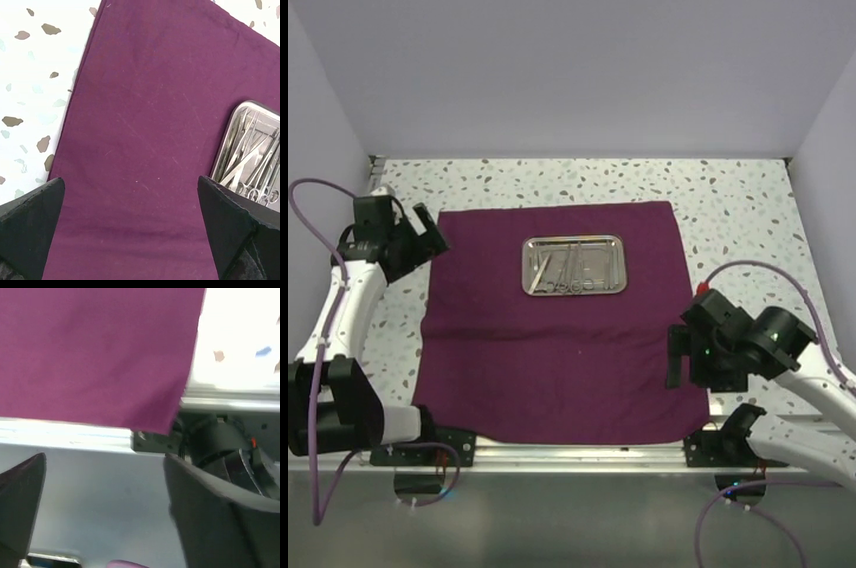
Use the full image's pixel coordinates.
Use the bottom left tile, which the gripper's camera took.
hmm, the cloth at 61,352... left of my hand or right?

Left for the cloth at 61,352.

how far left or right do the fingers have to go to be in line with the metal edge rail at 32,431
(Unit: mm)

I'd say 109 mm left.

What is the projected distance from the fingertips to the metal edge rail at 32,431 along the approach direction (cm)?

It's 13.6 cm.

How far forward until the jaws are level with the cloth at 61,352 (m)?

0.156 m ahead.

